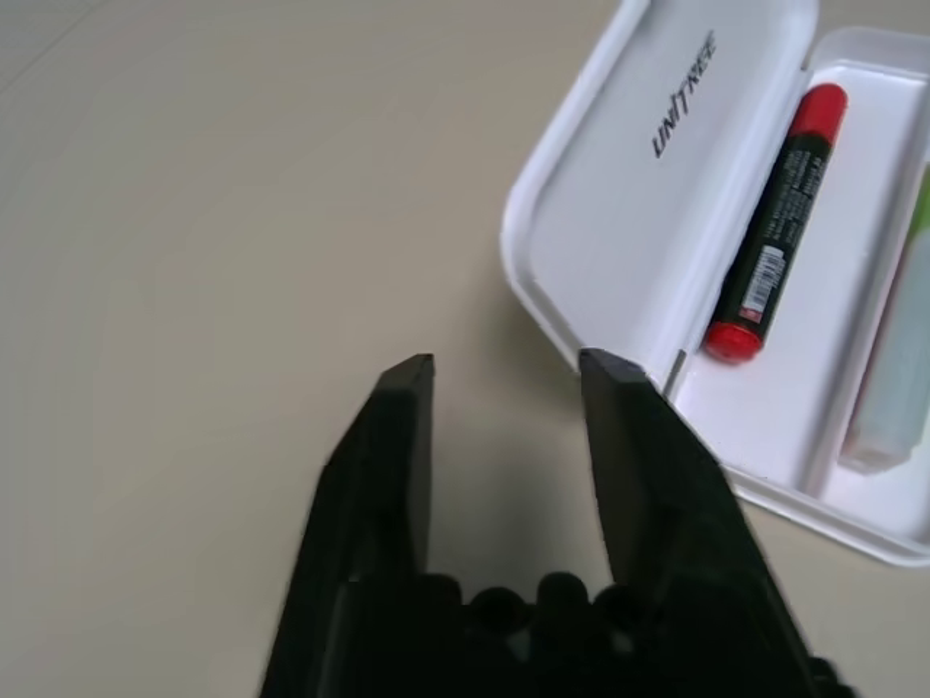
**Question:** How wide is the marker at (753, 284) where the fingers would close on it? Report lengths in centimetres.
**Answer:** 1.7 centimeters

